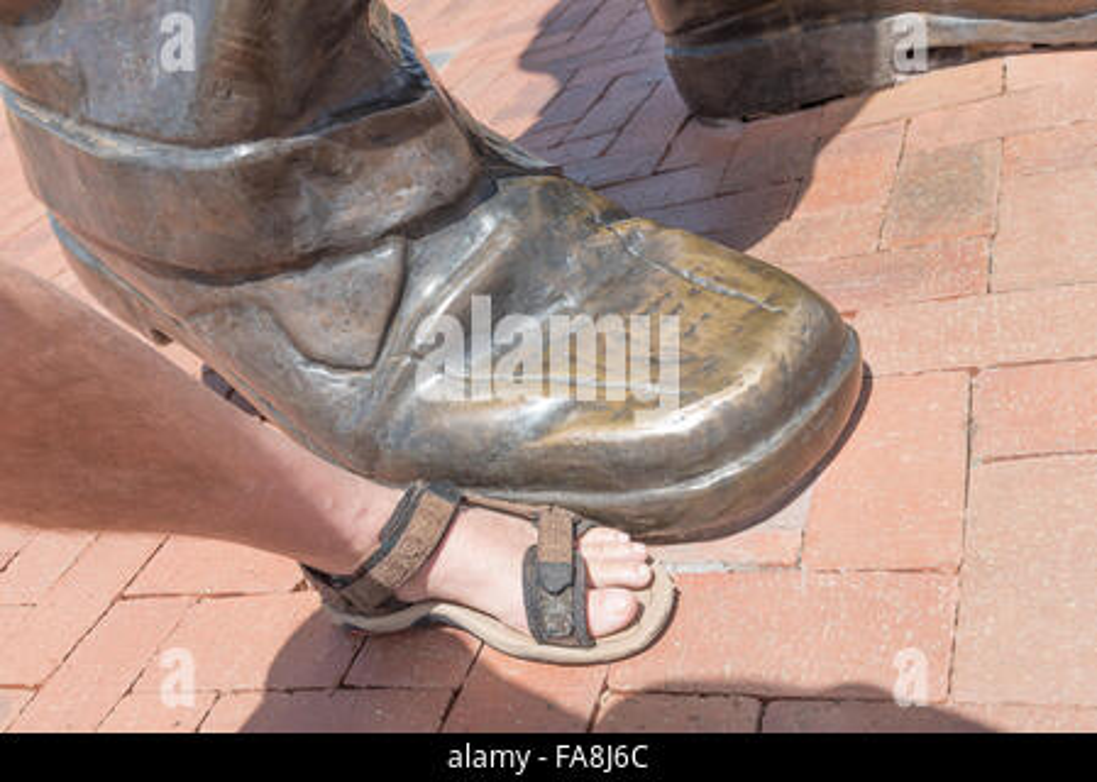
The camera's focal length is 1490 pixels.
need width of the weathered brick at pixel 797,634 0.087 m
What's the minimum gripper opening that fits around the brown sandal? 0.102 m
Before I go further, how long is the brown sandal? 0.270 m
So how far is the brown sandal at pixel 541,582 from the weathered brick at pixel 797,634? 0.190 m
